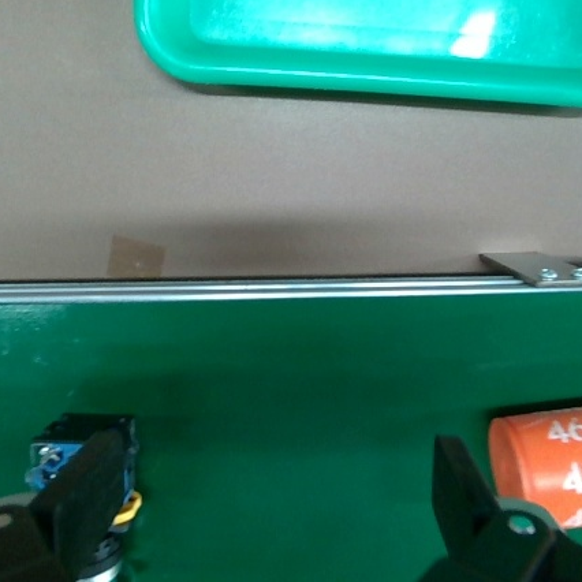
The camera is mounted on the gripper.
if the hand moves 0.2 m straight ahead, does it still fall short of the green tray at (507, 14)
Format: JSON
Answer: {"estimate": false}
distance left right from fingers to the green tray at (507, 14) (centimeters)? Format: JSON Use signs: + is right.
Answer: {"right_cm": 10.9}
